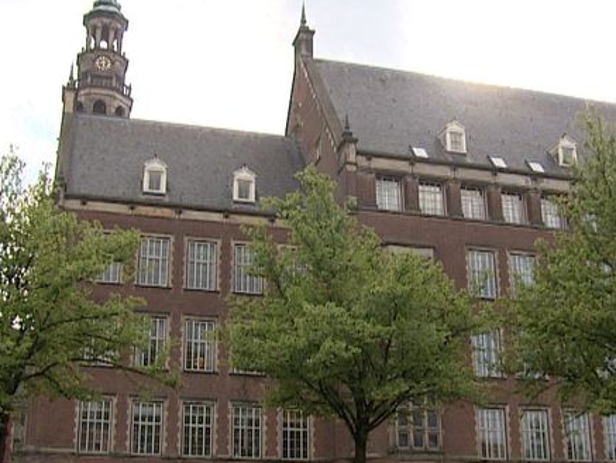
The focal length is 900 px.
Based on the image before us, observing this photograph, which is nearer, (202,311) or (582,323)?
(582,323)

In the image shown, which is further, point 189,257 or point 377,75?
point 377,75

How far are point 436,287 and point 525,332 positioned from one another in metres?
3.77

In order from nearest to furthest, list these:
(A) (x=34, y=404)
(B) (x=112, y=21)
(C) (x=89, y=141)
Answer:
(A) (x=34, y=404)
(C) (x=89, y=141)
(B) (x=112, y=21)

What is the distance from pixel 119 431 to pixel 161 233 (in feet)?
30.6

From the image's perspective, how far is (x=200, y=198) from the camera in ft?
143

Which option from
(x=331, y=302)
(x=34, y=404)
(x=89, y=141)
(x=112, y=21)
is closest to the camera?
(x=331, y=302)

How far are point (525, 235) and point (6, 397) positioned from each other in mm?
29499

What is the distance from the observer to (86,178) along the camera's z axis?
4247cm

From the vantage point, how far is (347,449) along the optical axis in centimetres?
3770

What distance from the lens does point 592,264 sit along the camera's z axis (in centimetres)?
2563

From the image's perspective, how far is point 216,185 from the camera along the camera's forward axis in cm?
4485

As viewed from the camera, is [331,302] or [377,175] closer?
[331,302]

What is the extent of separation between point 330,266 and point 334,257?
28 cm

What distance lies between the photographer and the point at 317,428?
132 ft

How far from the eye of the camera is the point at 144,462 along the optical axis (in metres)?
37.7

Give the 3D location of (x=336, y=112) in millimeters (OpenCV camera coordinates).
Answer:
(1408, -5952, 45705)

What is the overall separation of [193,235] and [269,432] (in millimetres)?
9858

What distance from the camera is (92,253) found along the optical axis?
23.2 meters

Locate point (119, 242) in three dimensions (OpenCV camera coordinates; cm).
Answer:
(-501, 30, 2369)

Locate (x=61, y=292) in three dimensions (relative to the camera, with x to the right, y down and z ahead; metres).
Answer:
(-6.23, 1.56, 22.47)

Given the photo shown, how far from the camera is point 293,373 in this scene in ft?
77.2

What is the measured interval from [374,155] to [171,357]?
13538mm
